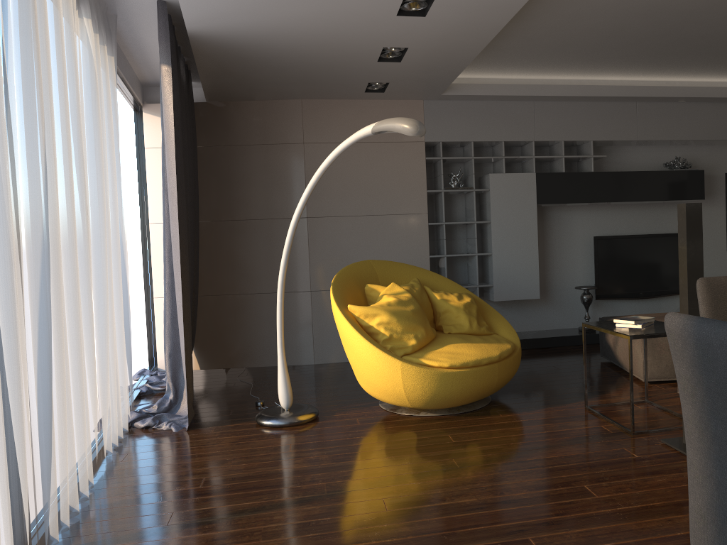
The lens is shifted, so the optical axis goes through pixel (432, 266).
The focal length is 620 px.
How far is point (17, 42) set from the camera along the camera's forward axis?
230cm

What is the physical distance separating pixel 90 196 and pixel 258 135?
8.62ft

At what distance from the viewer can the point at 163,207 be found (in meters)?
4.22

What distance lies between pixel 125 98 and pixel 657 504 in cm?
486

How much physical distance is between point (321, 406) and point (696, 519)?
337 cm

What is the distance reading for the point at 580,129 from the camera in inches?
252

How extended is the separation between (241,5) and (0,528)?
282 centimetres

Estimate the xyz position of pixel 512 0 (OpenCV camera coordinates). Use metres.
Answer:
(0.46, -1.54, 3.61)

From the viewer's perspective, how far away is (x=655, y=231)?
7.04 meters

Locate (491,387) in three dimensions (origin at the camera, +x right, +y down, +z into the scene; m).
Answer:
(0.39, 0.79, 4.06)

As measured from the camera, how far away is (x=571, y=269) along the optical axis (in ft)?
22.5

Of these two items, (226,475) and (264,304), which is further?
(264,304)

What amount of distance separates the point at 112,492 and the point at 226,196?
3385 mm

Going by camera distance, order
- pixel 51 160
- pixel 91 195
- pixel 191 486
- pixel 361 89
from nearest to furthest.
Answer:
pixel 51 160 < pixel 191 486 < pixel 91 195 < pixel 361 89

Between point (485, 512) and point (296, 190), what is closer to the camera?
point (485, 512)

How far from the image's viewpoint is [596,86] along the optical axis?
20.3ft

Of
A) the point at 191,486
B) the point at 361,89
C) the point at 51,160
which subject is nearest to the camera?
the point at 51,160

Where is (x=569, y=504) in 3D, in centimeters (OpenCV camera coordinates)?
(57, 100, 263)

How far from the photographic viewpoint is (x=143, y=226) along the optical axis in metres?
5.70

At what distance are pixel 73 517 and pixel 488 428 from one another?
2.15 m

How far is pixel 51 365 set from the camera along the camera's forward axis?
2.34 meters

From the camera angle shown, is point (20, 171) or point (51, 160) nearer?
point (20, 171)

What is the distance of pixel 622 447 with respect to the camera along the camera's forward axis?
10.8 feet
